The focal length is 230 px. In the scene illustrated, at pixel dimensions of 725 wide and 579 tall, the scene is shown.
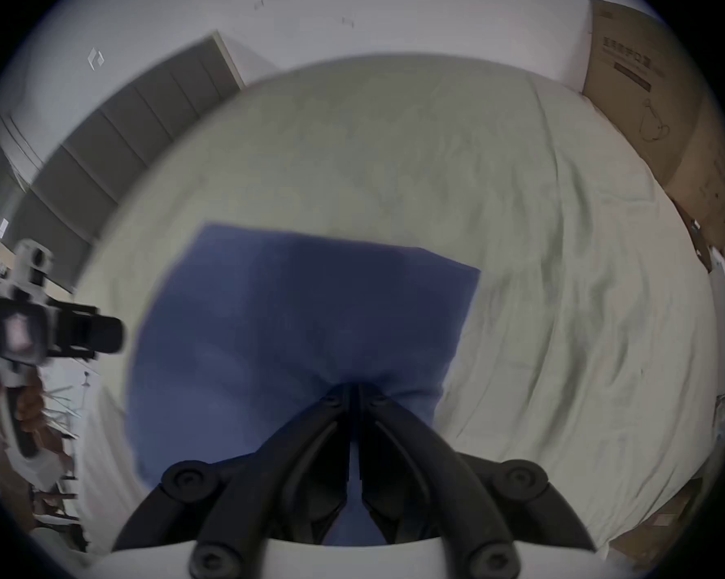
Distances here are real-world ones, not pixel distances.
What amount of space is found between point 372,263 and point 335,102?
320 millimetres

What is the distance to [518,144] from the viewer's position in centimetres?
20.8

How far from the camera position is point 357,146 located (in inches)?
8.95

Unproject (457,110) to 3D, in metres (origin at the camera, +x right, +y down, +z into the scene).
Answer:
(0.140, -0.258, 0.250)

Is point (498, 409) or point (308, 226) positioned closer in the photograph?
point (498, 409)

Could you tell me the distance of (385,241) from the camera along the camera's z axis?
0.554ft

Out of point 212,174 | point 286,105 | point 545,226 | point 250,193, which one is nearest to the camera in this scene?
point 545,226

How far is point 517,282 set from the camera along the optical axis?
0.143 metres

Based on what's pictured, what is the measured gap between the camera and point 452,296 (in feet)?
0.484

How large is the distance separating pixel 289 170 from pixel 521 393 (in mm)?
289

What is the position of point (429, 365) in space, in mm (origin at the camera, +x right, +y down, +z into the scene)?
(41, 47, 134)

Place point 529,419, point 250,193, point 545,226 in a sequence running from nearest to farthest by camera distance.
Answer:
1. point 529,419
2. point 545,226
3. point 250,193

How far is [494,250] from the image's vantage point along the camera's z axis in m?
0.155

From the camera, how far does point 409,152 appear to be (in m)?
0.212

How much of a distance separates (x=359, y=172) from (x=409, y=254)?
105 millimetres

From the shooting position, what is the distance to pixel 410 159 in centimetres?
20.7

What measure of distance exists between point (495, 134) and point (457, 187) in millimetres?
138

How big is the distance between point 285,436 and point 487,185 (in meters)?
0.236

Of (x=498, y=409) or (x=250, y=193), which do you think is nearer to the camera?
(x=498, y=409)

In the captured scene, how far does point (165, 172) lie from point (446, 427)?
58.9 centimetres

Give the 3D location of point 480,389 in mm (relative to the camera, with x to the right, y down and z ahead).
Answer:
(73, 61, 121)

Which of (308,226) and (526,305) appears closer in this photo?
(526,305)

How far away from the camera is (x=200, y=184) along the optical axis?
0.827ft
